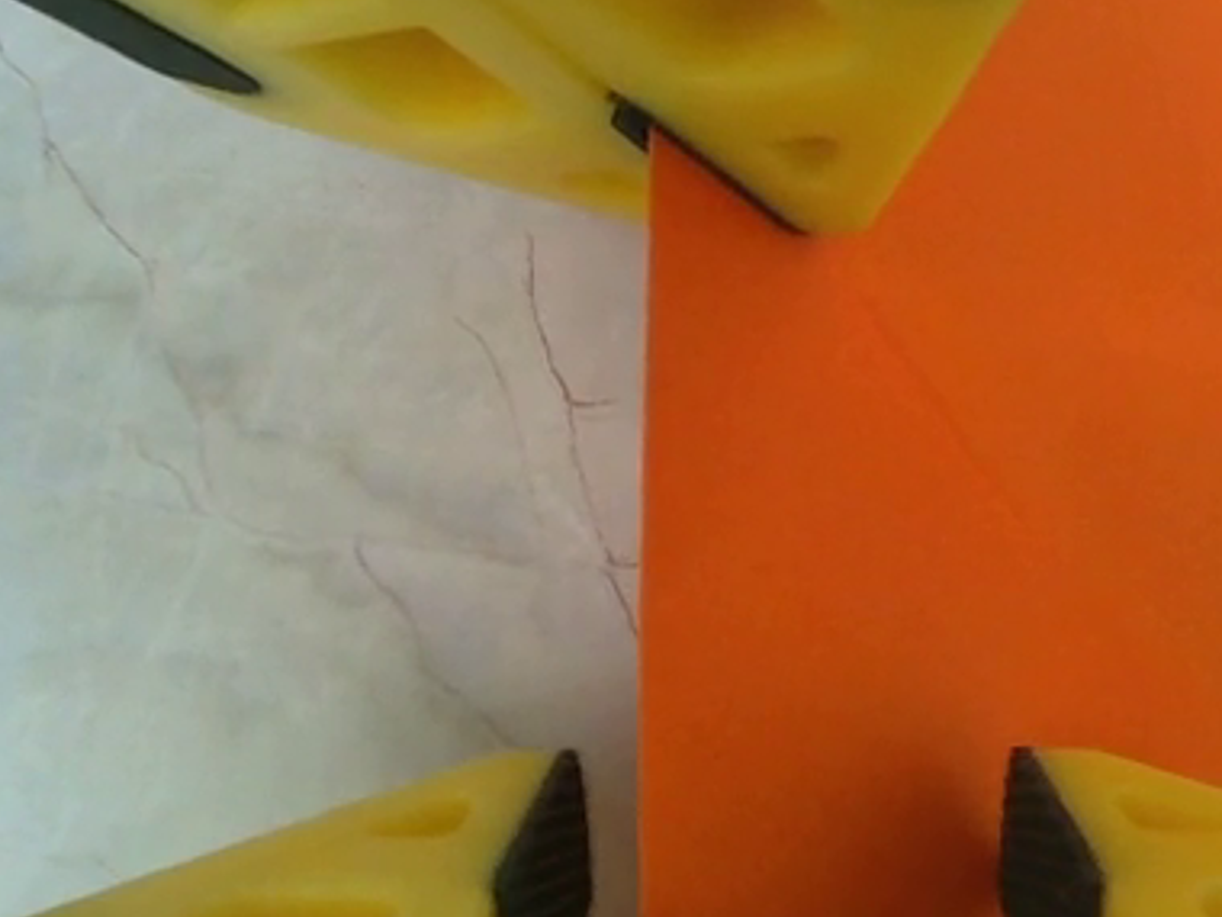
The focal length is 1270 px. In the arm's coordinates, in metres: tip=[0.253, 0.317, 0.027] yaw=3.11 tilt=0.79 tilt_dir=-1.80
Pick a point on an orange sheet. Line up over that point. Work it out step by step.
Orange sheet: pixel (1117, 448)
Spot straight below the gripper: (794, 815)
Offset right in the picture ≈ 0.031 m
Offset up in the picture ≈ 0.030 m
Picture right, in the arm's axes = (cos(yaw), sin(yaw)) = (cos(3.11), sin(3.11)) = (-1.000, 0.032)
Picture up, in the arm's axes = (-sin(yaw), cos(yaw)) = (-0.032, -1.000)
Move = offset right × picture right + offset up × picture up = 0.031 × (-1.000, 0.032) + 0.030 × (-0.032, -1.000) = (-0.032, -0.029) m
New position = tip + move = (0.253, 0.317) + (-0.032, -0.029) = (0.221, 0.288) m
Distance to move = √((-0.032)² + (-0.029)²) = 0.043 m
Already lined up (within 0.02 m)? 0.043 ≥ 0.02, so no
